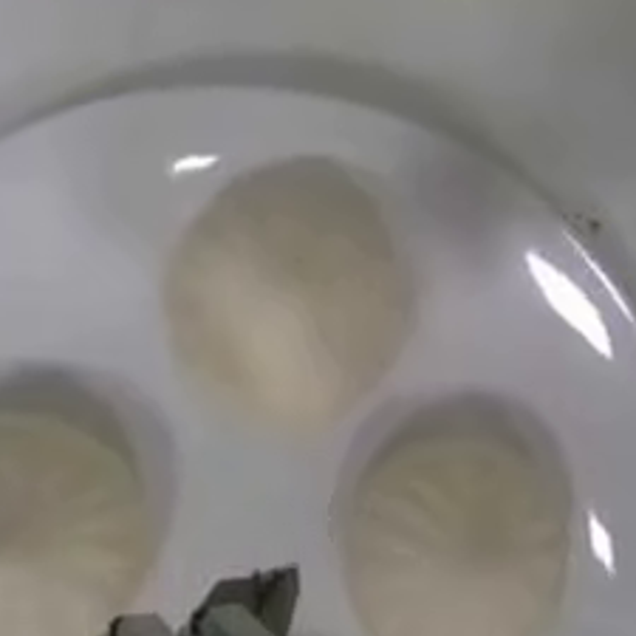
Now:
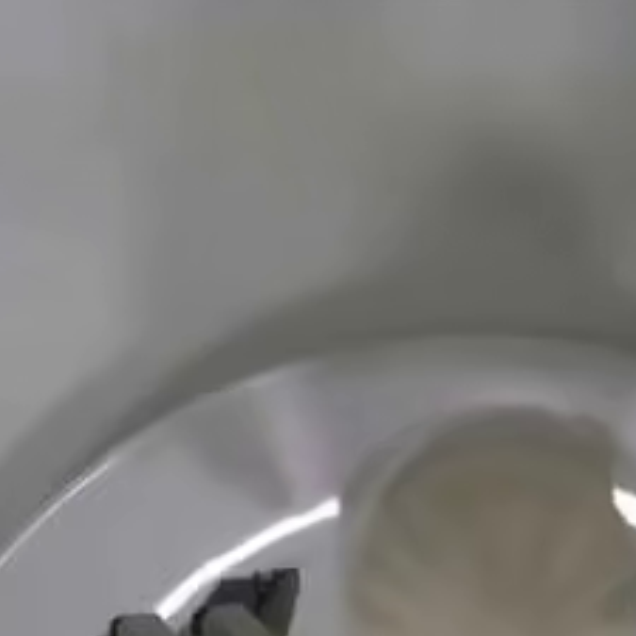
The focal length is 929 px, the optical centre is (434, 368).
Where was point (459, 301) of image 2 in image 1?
[267, 79]
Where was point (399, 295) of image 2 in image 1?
[218, 70]
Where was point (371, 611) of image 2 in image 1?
[184, 318]
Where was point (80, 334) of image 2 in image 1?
out of view
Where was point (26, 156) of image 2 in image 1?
out of view
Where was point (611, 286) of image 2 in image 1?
[395, 78]
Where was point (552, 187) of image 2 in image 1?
out of view
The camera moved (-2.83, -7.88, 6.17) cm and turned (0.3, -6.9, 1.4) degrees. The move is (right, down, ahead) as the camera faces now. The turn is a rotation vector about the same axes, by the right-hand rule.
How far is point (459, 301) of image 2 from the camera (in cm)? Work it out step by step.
Same point in image 1: (267, 79)
Lens distortion: small
With the camera's turn undone = (267, 79) rotated by (-0.3, 6.9, -1.4) degrees = (374, 91)
Shift in y = 91 − 301 = -210 px
Pixels from centre = 91 − 368 = -277 px
Depth = (focal length × move down − pixels from centre × move ahead) ÷ shift = (929 × (-7.88) − (-277) × 6.17) ÷ (-210) = (-7320.52 − (-1709.09)) ÷ (-210) = -5611.43 ÷ (-210) = 26.7 cm
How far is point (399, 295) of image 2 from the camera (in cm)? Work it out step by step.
Same point in image 1: (218, 70)
Lens distortion: small
With the camera's turn undone = (218, 70) rotated by (-0.3, 6.9, -1.4) degrees = (327, 85)
Shift in y = 85 − 295 = -210 px
Pixels from centre = 85 − 368 = -283 px
Depth = (focal length × move down − pixels from centre × move ahead) ÷ shift = (929 × (-7.88) − (-283) × 6.17) ÷ (-210) = (-7320.52 − (-1746.11)) ÷ (-210) = -5574.41 ÷ (-210) = 26.5 cm
